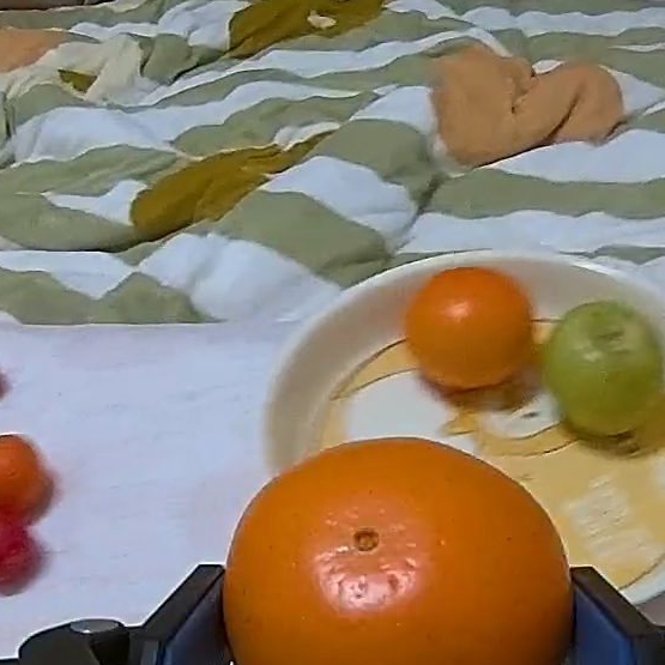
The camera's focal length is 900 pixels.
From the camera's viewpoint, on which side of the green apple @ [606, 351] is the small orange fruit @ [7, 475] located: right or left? left
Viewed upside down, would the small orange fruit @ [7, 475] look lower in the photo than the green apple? no
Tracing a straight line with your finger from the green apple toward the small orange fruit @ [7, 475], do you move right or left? left
